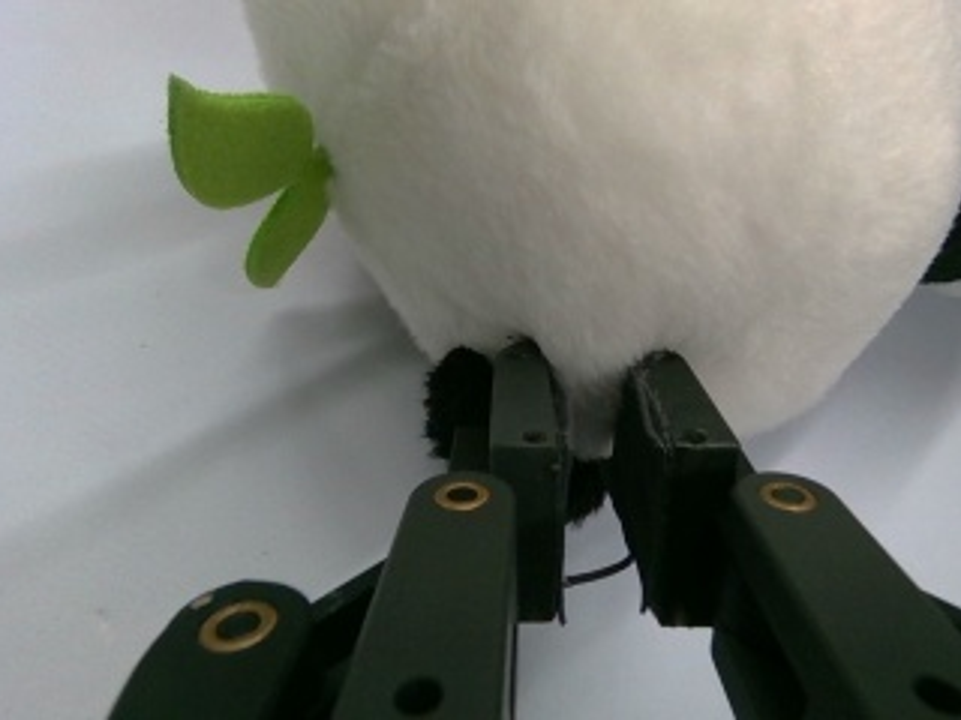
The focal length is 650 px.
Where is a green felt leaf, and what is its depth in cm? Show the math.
Position in the image: (244, 160)
Opposite edges: (225, 204), (244, 95)
Apparent size = sqrt((244 - 225)**2 + (204 - 95)**2) = 111 px
Real size ~ 1.5 cm
Depth = focal length * real size / apparent size = 650 * 1.5 / 111 = 8.8 cm
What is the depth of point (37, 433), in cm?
11.3
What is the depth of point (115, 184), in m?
0.14
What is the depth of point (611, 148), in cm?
10.0
